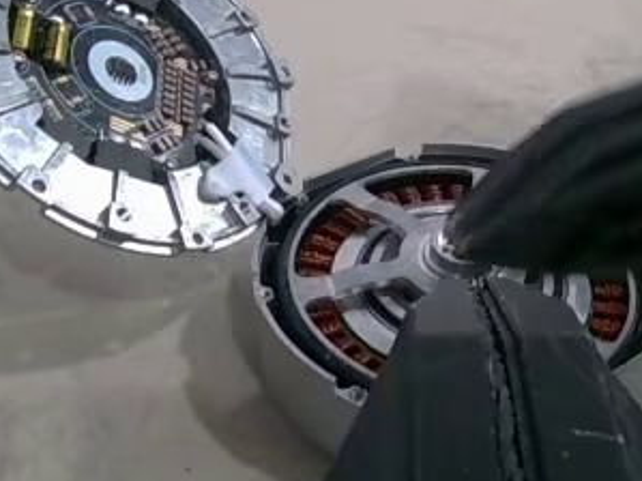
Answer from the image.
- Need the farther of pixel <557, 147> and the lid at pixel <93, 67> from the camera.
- The lid at pixel <93, 67>
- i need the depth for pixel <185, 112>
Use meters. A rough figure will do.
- About 0.20m
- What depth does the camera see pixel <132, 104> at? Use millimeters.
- About 191mm
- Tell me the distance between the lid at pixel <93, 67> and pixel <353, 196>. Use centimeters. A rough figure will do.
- About 7cm
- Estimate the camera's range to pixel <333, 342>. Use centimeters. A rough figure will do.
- About 17cm
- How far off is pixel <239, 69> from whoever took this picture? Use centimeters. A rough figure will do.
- About 21cm
